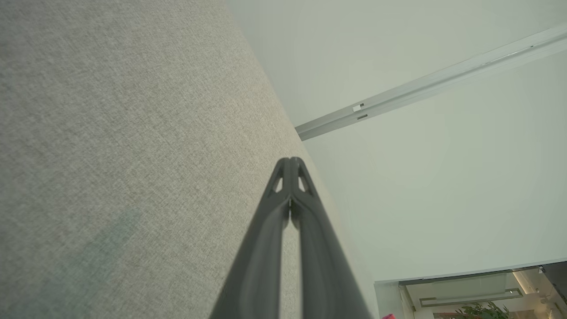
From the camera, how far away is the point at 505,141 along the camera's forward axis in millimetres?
663

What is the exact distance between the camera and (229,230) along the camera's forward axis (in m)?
0.19

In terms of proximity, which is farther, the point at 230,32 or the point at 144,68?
the point at 230,32

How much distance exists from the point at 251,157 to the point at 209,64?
4.53 inches

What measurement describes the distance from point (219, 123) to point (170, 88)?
0.06 m

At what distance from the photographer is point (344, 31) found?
1.973 feet

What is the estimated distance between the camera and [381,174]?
84.1 cm

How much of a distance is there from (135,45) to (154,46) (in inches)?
0.73

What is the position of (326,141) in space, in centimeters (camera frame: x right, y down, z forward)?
(15.9, -3.8, 80.9)

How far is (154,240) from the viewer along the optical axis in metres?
0.14

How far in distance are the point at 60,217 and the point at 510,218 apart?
1240mm

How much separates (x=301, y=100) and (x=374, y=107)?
24.4 cm

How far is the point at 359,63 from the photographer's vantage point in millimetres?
641

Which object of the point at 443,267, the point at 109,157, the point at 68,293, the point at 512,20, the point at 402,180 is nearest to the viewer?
the point at 68,293

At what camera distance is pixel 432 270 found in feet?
3.52

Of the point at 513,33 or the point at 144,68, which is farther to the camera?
the point at 513,33

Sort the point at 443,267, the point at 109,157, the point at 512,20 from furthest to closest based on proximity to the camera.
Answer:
the point at 443,267 → the point at 512,20 → the point at 109,157

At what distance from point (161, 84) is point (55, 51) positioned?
67 millimetres

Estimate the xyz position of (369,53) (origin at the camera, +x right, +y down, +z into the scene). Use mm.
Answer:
(248, -283, 623)

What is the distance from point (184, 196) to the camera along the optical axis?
162 mm

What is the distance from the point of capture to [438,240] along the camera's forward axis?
96.7cm

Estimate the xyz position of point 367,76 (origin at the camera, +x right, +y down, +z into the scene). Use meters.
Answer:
(0.256, -0.227, 0.657)
